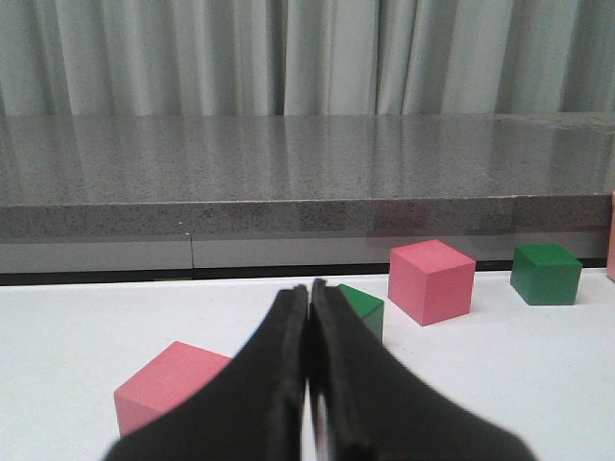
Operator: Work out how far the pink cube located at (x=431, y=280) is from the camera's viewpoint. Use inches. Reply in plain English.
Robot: The pink cube located at (x=431, y=280) has a depth from the camera of 17.9 inches.
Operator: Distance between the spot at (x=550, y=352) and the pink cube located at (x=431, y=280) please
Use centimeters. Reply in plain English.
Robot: distance from the spot at (x=550, y=352) to the pink cube located at (x=431, y=280) is roughly 12.1 centimeters
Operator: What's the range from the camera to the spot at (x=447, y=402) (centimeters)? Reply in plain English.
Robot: In camera coordinates, the spot at (x=447, y=402) has a depth of 6.8 centimeters.
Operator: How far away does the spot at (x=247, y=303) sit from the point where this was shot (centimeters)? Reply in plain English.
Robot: Looking through the camera, the spot at (x=247, y=303) is about 51.3 centimeters away.
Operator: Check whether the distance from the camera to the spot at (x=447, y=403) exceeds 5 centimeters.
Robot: Yep.
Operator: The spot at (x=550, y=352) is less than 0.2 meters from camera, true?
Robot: Nope.
